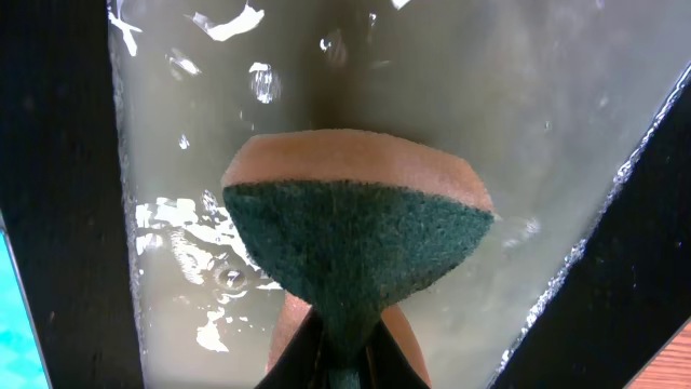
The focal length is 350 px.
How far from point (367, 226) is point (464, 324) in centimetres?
11.7

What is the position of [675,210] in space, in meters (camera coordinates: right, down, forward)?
(0.107, 0.005, 0.112)

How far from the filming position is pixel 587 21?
0.101 metres

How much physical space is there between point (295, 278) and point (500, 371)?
15.7 centimetres

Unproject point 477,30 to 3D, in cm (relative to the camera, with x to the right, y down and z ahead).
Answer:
(3.9, -4.7, 10.0)

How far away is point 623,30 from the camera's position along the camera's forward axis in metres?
0.103

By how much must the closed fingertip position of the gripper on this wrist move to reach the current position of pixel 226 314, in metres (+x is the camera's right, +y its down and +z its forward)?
(-0.048, 0.016, 0.050)

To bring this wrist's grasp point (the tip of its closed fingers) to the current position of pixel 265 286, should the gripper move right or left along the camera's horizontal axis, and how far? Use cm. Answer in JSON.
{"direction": "left", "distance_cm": 3.1}

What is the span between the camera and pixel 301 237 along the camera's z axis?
0.232ft

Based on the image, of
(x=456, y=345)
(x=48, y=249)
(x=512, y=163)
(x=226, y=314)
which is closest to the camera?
(x=48, y=249)

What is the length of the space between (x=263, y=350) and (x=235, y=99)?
0.113 metres

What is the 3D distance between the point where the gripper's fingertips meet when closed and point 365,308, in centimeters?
2.5

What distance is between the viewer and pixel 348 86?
10.4 centimetres

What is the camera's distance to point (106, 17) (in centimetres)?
8.9

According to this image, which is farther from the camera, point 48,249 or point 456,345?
point 456,345

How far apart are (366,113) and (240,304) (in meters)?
0.092

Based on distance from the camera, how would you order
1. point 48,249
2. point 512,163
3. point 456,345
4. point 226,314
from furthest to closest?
point 456,345 → point 226,314 → point 512,163 → point 48,249

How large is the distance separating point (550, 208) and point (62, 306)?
0.162 metres

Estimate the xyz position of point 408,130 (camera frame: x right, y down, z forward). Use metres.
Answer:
(0.021, -0.020, 0.112)

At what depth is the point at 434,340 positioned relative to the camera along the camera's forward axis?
0.164 meters

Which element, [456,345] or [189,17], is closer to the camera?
[189,17]

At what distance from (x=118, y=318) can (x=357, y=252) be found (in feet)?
0.350

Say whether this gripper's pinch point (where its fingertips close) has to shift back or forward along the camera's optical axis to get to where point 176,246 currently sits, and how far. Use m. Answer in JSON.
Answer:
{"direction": "forward", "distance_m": 0.031}

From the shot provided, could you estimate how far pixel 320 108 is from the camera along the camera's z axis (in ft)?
0.350

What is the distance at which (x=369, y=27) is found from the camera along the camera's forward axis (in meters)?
0.097

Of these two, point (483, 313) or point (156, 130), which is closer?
point (156, 130)

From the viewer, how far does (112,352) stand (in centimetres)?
12.7
